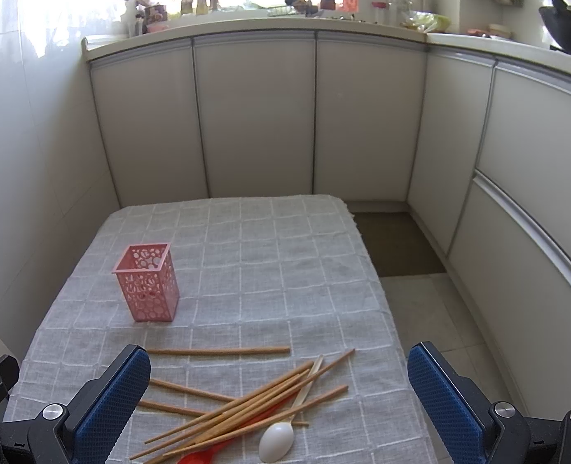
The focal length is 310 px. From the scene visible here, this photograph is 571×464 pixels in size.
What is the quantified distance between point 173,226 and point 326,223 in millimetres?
324

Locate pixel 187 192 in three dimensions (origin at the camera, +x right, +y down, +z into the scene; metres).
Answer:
(-0.364, -0.151, 1.100)

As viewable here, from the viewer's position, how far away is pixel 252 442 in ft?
0.930

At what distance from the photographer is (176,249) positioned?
57.0cm

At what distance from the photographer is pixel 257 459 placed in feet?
0.870

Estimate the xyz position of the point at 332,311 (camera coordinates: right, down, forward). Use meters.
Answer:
(0.070, 0.117, 0.444)

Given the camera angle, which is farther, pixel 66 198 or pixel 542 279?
pixel 66 198

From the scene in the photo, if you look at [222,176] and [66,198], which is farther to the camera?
[222,176]

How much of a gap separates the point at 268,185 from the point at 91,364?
2.867ft

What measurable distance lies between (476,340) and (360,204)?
680 mm

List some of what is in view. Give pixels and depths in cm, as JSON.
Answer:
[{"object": "grey checked tabletop", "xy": [239, 264], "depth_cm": 53.5}, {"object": "white spoon", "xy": [277, 441], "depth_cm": 27.6}, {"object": "pink perforated holder", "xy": [147, 289], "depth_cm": 39.2}]

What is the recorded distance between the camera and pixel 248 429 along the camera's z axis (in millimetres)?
284

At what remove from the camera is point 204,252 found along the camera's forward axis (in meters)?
0.561

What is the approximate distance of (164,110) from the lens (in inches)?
36.19

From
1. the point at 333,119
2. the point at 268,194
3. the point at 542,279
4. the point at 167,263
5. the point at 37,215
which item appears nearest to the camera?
the point at 167,263

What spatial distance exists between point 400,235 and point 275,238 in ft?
2.325

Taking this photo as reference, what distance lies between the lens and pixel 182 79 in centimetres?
86.9

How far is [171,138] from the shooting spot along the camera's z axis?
97.9 centimetres
